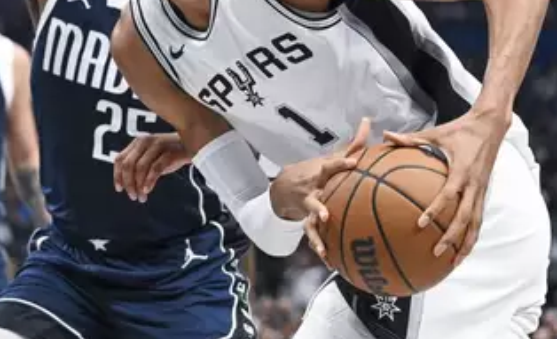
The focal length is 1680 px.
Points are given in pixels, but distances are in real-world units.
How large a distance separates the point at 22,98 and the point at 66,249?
6.56 feet

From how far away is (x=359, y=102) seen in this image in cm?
369

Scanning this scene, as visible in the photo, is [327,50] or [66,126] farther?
[66,126]

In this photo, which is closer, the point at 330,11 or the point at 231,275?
the point at 330,11

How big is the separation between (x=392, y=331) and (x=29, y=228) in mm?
12691

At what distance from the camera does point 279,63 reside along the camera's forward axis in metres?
3.63

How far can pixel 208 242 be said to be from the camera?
15.4ft

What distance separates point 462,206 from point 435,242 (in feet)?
0.28

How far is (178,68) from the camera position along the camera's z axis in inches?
150

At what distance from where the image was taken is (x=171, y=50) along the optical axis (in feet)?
12.5

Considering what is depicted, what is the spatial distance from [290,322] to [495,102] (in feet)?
36.3

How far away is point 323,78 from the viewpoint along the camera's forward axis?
12.0 feet

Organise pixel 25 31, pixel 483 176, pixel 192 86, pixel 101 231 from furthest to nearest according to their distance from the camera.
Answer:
pixel 25 31 > pixel 101 231 > pixel 192 86 > pixel 483 176

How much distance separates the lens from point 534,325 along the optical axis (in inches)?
150

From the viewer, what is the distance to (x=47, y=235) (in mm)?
4687

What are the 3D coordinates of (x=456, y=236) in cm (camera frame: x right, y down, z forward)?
(33, 13, 317)

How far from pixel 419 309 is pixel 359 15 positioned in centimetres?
65

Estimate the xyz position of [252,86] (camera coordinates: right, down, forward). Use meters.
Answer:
(-0.06, -0.18, 3.69)

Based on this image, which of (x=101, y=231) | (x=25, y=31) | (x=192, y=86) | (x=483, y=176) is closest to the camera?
(x=483, y=176)

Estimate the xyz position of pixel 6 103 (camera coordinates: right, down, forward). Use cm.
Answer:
(-105, -25, 645)

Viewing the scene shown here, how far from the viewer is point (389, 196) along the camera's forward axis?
321 cm

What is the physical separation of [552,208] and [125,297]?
17.8 m

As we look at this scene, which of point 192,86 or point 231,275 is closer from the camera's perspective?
point 192,86
